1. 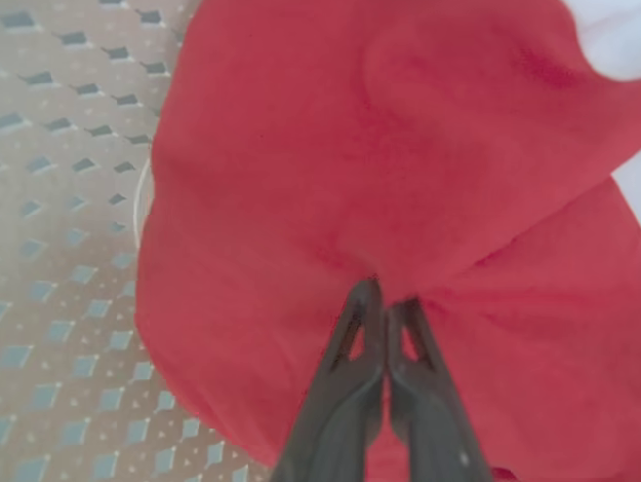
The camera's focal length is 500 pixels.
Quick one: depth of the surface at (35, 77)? approx. 0.136 metres
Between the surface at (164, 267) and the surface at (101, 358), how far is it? approx. 0.036 metres
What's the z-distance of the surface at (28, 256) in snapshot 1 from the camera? approx. 0.152 metres
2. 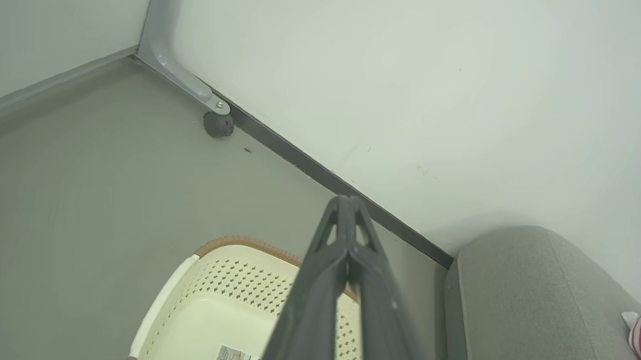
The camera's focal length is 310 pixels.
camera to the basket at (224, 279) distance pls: approx. 0.484 metres
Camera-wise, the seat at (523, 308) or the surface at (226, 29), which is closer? the seat at (523, 308)
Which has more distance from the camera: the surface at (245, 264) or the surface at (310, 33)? the surface at (310, 33)
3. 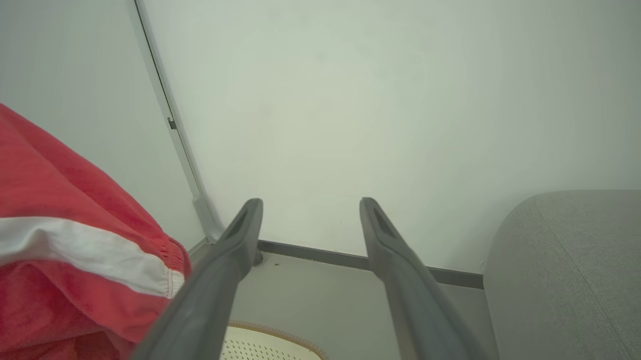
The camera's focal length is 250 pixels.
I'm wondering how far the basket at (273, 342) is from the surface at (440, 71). approx. 0.612 metres
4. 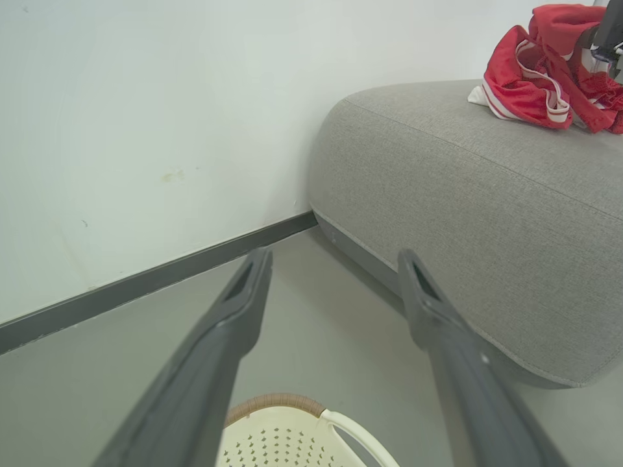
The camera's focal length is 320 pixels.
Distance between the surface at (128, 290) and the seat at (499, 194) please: approx. 0.596 metres
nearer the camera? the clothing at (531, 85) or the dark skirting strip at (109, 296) the clothing
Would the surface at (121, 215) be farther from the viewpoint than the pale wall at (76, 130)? yes
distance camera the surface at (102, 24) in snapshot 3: approx. 0.563 metres
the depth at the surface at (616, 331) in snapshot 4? approx. 0.313 metres
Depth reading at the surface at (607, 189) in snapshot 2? approx. 0.613 metres
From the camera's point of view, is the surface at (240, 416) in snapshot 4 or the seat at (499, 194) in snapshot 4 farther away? the seat at (499, 194) in snapshot 4
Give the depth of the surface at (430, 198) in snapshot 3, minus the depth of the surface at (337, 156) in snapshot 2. -0.170 metres
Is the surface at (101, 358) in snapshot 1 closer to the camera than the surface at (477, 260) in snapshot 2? yes
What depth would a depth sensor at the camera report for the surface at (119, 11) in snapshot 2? approx. 0.541 metres
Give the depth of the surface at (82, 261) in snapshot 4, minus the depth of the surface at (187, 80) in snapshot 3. -0.199 metres
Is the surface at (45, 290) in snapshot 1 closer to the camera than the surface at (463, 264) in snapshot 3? yes
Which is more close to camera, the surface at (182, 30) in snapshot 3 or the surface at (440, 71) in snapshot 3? the surface at (440, 71) in snapshot 3
